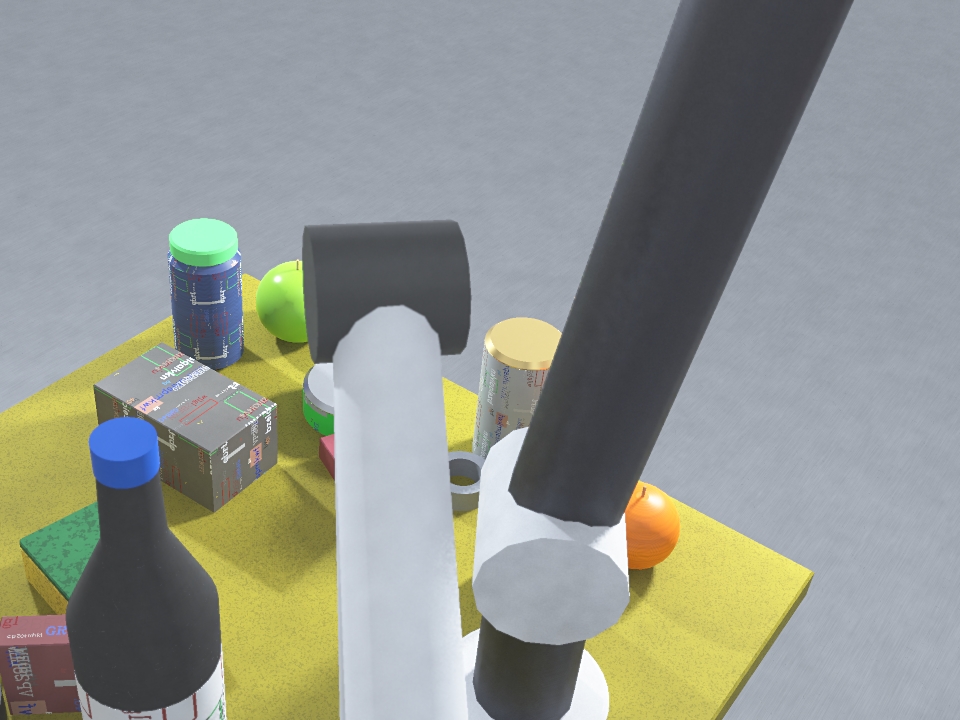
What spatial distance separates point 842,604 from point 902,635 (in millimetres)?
97

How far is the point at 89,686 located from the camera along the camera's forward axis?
608mm

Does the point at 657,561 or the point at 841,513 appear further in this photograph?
the point at 841,513

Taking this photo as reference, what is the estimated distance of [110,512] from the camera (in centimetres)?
55.7

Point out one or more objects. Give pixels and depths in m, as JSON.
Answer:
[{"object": "bottle", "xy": [142, 597], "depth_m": 0.580}]

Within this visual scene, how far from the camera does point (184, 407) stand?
92.6 cm

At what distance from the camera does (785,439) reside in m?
2.176

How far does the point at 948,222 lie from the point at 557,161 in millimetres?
943

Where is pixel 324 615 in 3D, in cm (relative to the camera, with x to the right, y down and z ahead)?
(-11.1, 18.2, 86.0)

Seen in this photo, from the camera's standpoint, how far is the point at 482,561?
2.132 ft

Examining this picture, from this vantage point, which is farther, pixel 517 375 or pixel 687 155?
pixel 517 375

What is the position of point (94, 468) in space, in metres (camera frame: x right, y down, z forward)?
(-0.175, 0.049, 0.546)

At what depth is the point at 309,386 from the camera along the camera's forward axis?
3.298ft

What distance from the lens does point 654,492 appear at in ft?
2.968

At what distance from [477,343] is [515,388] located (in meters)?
1.394

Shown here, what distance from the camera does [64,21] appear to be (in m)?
3.316

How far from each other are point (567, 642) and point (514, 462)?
0.106 meters

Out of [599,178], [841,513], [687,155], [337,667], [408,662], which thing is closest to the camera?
[408,662]
